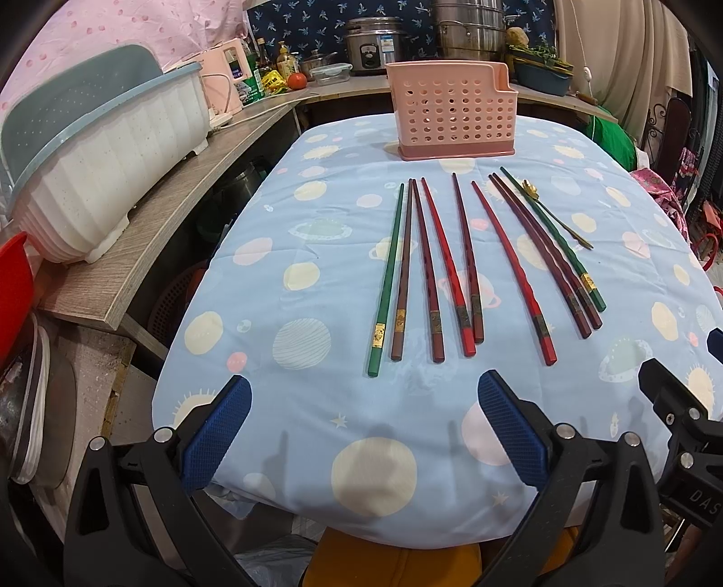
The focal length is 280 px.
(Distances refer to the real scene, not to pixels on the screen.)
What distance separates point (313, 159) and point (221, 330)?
1.068 ft

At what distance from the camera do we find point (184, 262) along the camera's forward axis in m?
0.634

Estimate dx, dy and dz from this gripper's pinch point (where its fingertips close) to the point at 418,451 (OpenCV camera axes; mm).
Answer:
(34, 62, 16)

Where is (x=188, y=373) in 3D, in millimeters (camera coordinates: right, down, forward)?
(-154, 72, 205)

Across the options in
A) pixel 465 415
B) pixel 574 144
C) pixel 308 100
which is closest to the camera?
pixel 465 415

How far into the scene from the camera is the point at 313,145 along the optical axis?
473mm

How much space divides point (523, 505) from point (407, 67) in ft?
1.428

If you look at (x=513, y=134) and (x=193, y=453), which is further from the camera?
(x=513, y=134)

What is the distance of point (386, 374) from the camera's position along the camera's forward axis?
0.184 meters

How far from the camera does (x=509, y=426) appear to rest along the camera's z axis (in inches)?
3.14

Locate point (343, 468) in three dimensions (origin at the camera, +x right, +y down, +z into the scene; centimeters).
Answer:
(-1.2, 10.8, 14.7)

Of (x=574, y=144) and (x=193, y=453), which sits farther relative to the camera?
(x=574, y=144)

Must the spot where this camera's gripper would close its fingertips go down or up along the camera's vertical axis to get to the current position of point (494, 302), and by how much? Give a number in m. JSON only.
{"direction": "up", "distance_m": 0.027}

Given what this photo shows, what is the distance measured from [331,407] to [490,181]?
0.313 metres

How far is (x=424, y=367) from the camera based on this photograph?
18.1 cm

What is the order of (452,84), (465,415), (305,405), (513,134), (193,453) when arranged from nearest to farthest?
(193,453)
(465,415)
(305,405)
(452,84)
(513,134)

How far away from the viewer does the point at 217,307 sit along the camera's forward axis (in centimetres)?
24.8

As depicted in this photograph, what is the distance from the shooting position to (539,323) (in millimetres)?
178

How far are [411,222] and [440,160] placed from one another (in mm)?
144

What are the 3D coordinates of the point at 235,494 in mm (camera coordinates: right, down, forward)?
(-95, 151, 151)

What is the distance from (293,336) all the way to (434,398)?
117 millimetres

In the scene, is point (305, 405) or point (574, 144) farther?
point (574, 144)

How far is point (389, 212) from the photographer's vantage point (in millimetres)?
293

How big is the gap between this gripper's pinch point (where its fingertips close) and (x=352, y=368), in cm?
6.2

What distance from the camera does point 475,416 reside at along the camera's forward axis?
0.153 m

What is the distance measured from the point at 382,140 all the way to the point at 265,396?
43.5 centimetres

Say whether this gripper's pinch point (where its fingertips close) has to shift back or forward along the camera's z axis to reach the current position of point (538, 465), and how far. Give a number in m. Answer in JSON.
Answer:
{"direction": "back", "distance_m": 0.074}
